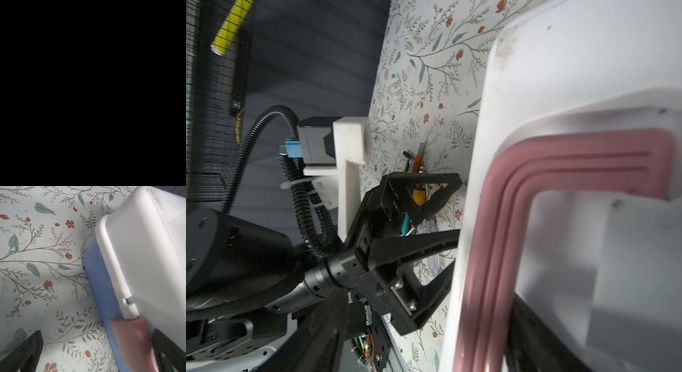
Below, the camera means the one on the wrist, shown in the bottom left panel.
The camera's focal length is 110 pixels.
Does the robot need to move its hand up or down, as its camera sees things, to point at the pink latch located at [132, 342]? Answer in a sentence.
For pointing at the pink latch located at [132, 342], the required shift in the wrist image is down.

How far do I need to slide sideways to line up with the pink latch located at [132, 342] (centimeters)? A rough figure will do. Answer in a sentence.
The lateral move that lines the hand up with the pink latch located at [132, 342] is 3 cm right.

